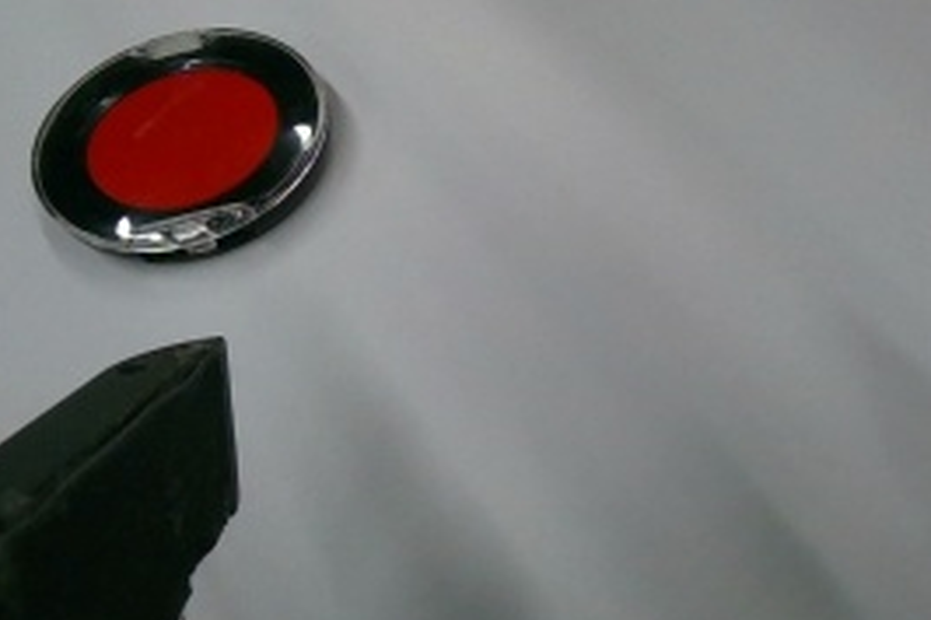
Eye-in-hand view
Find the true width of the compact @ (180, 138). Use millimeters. 61 mm
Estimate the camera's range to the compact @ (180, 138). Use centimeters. 16.0 cm
